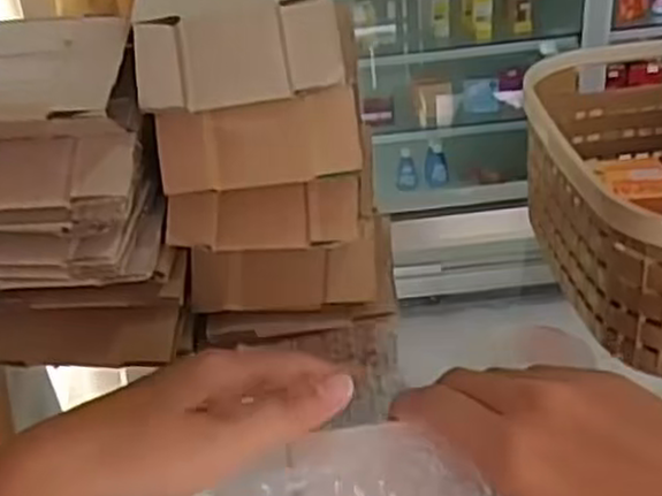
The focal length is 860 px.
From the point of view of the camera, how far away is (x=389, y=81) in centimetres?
196.0

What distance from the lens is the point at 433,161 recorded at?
6.665 ft

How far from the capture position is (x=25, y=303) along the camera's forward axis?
0.425 metres

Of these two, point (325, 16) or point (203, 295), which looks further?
point (203, 295)

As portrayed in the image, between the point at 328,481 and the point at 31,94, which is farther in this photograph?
the point at 31,94

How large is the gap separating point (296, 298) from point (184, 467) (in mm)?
164

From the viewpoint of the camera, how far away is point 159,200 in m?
0.455

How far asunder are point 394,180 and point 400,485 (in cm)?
171.8

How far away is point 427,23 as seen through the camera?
189.6cm

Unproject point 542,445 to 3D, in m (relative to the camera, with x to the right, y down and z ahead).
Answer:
(0.069, 0.065, 0.288)

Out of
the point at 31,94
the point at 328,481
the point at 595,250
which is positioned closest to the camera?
the point at 328,481

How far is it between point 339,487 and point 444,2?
169.3 cm

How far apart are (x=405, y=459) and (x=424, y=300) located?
71.46 inches

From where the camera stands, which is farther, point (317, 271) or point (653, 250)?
point (317, 271)

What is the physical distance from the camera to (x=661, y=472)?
277 mm

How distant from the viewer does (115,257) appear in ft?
1.343

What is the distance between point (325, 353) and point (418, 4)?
1570 millimetres

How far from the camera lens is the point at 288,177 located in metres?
0.432

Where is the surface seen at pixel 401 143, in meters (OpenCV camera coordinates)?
(0.163, -0.244, 2.013)

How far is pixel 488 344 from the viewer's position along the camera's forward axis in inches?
84.22

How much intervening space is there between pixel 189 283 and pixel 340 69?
14.2cm

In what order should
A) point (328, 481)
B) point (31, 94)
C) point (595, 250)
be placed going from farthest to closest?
1. point (595, 250)
2. point (31, 94)
3. point (328, 481)

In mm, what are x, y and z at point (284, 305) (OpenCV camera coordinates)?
(-25, 31, 458)
